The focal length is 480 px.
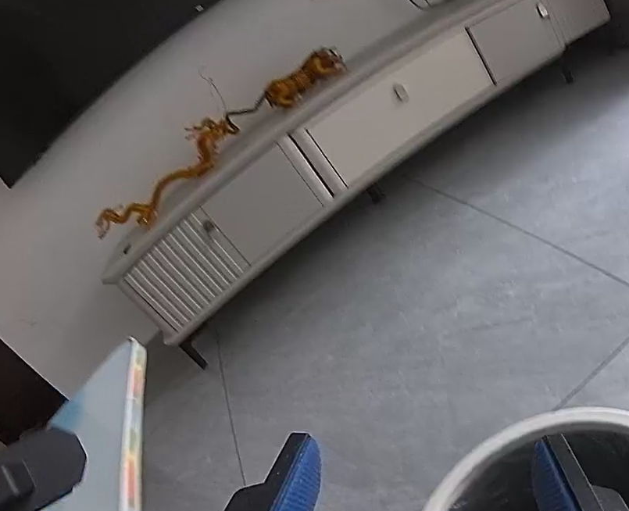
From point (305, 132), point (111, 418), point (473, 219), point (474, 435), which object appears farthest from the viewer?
point (305, 132)

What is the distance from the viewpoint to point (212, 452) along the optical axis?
1064 millimetres

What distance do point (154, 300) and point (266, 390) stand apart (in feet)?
1.433

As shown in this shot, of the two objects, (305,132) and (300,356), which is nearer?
(300,356)

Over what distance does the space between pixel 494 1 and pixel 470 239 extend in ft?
2.625

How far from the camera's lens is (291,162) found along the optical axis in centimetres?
129.5

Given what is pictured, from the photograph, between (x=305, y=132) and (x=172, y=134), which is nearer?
(x=305, y=132)

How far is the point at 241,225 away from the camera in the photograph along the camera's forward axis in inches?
51.65

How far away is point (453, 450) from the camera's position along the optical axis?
0.671 metres

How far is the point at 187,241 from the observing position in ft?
4.204

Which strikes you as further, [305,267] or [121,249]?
[305,267]

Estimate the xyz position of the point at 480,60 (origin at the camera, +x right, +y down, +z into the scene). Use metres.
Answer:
(0.469, -0.608, 1.318)

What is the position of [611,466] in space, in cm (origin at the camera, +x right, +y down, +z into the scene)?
(24.2, 17.4, 31.5)

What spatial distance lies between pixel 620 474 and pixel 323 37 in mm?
1493

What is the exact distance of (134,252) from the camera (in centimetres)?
124.8

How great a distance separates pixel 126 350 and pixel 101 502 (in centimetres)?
19.1

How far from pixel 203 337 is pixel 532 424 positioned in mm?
1339

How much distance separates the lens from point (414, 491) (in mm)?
658

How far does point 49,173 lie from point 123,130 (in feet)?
0.914

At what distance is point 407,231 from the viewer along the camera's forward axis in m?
1.261

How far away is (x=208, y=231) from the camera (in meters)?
1.289

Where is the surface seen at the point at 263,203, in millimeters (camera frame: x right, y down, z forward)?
(-141, -142, 1310)

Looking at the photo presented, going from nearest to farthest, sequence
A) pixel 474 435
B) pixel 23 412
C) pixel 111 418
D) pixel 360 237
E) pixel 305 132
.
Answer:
pixel 111 418
pixel 474 435
pixel 305 132
pixel 360 237
pixel 23 412
